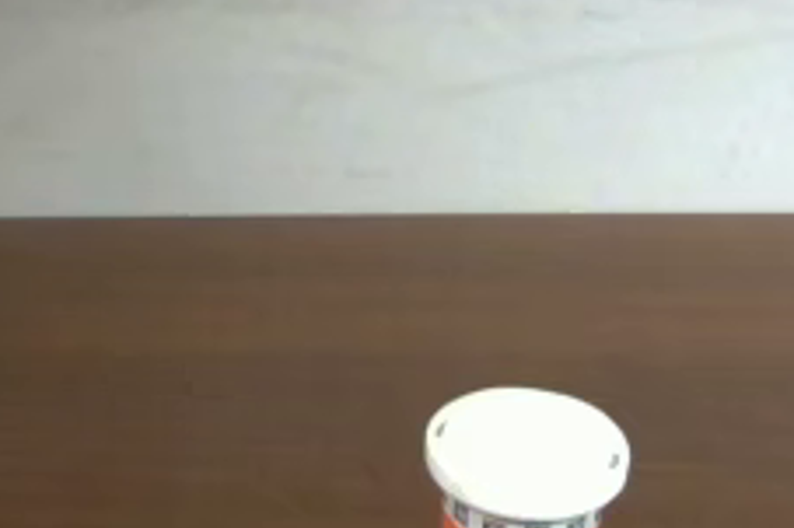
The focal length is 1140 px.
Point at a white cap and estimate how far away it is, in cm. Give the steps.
Pixel: (522, 449)
Opposite edges: (428, 454), (627, 454)
Size in the image = 627 - 428 = 199 px
Physical size ≈ 3.2 cm
Distance = focal length * physical size / size in the image = 1140 * 3.2 / 199 = 18.3 cm
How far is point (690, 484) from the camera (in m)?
0.403
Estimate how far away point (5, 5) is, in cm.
59.7
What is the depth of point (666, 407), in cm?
44.6
